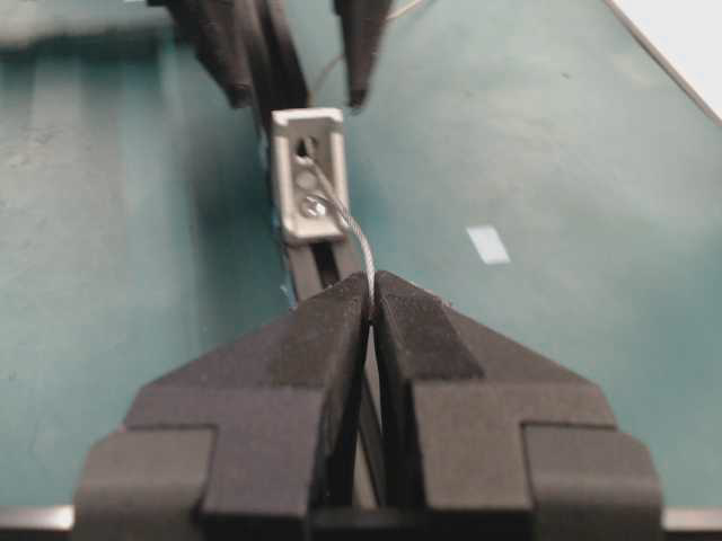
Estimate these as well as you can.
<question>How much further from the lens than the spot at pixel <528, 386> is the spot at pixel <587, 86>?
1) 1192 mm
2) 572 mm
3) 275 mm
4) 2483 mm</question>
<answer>3</answer>
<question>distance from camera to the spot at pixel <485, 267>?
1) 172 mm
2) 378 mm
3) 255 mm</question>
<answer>3</answer>
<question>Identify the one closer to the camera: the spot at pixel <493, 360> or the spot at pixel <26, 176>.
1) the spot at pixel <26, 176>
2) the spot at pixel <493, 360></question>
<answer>2</answer>
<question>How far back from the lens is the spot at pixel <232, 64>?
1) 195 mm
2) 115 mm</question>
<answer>1</answer>
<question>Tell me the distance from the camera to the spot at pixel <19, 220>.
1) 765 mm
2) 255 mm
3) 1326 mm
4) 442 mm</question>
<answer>2</answer>
